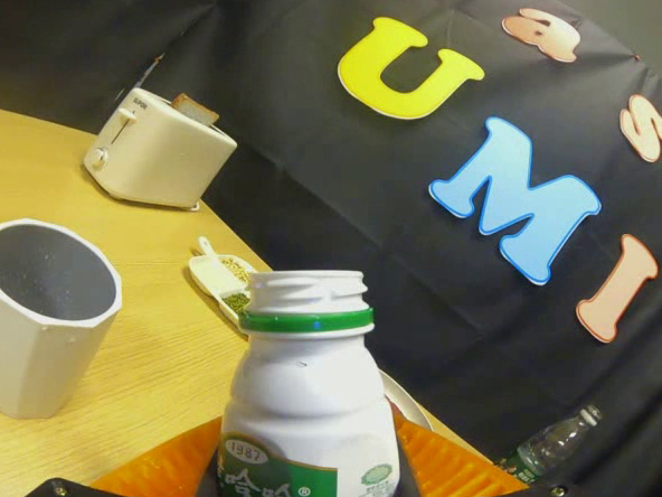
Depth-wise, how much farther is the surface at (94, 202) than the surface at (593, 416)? 99 mm
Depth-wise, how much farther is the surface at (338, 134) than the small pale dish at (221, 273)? 301 mm
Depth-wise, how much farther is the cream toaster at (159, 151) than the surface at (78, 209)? 100 mm
